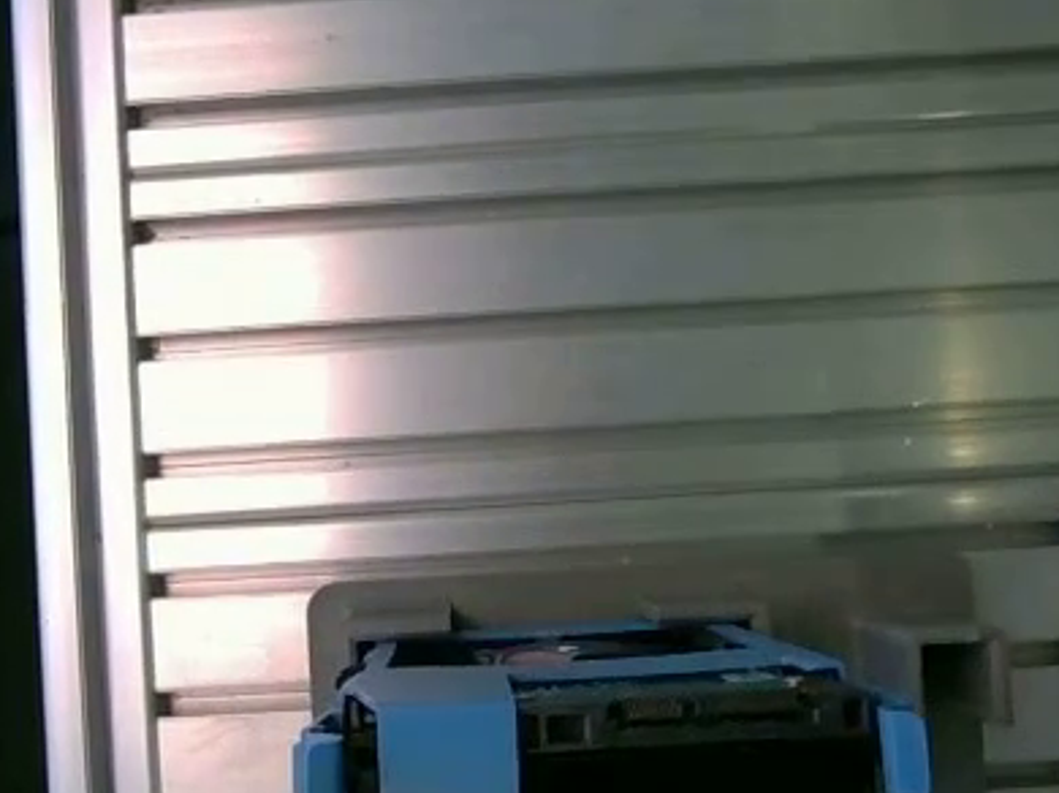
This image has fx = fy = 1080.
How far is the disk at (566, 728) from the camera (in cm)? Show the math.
Actual size ≈ 11.4 cm
Edges: (295, 744), (918, 709)
Size in the image = √((918 − 295)² + (744 − 709)²) = 624 px
Depth = focal length × actual size / size in the image = 1080 × 11.4 / 624 = 19.7 cm
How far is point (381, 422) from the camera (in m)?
0.36
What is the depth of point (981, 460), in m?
0.36
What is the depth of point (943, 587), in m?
0.35
